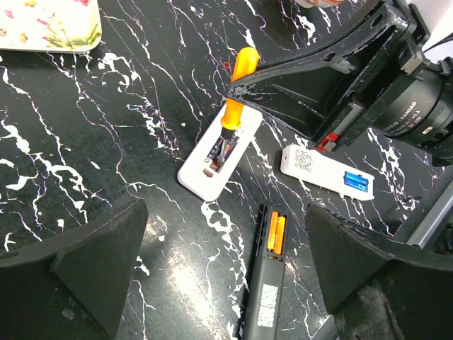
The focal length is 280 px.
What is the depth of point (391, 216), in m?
0.423
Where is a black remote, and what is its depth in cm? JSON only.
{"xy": [267, 283], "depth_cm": 29.5}
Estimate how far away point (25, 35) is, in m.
0.259
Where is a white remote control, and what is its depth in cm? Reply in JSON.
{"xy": [212, 177], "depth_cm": 29.4}
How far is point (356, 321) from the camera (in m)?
0.092
